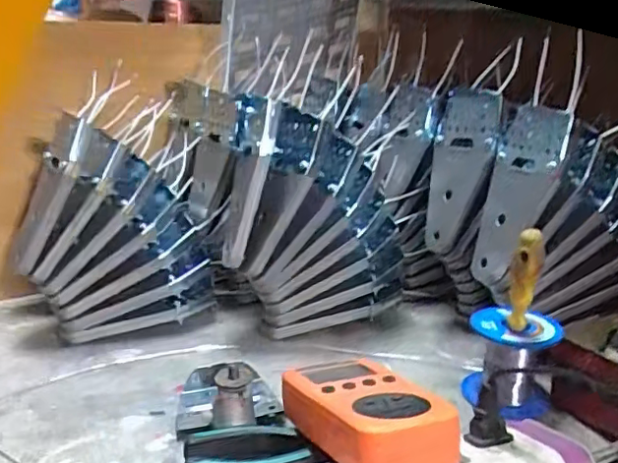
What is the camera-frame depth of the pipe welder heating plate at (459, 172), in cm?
54.7
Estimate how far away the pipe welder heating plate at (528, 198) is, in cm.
48.3
